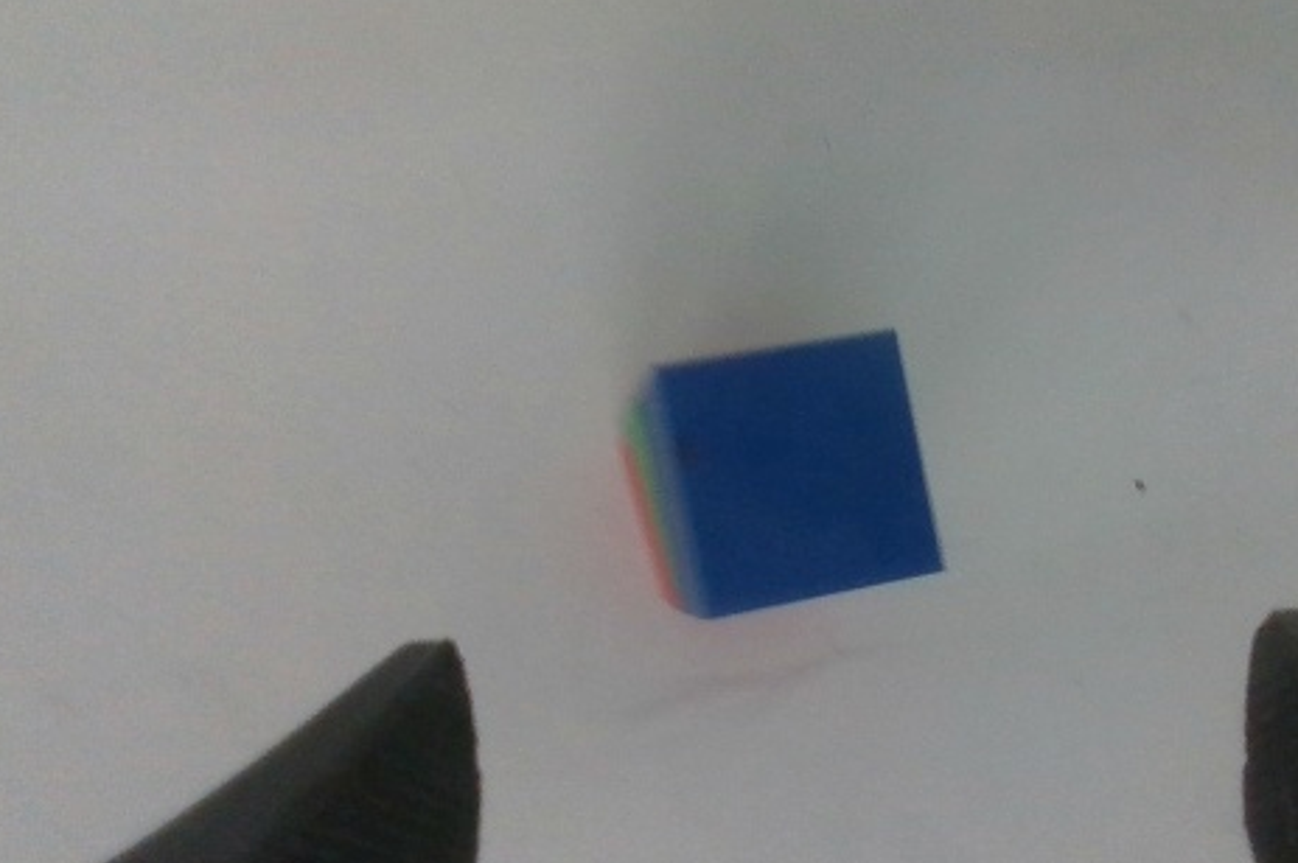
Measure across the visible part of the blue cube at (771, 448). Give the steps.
Physical size ≈ 5.1 cm
Opposite edges: (752, 352), (801, 599)
Apparent size = √((801 - 752)² + (599 - 352)²) = 252 px
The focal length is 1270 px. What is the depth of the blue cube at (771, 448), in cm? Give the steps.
Distance from the camera = focal length · physical size / apparent size = 1270 · 5.1 / 252 = 25.7 cm
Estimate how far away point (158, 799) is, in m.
0.34
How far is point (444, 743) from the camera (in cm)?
11.1
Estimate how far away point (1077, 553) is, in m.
0.41
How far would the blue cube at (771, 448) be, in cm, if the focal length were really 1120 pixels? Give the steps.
Distance from the camera = focal length · physical size / apparent size = 1120 · 5.1 / 252 = 22.7 cm
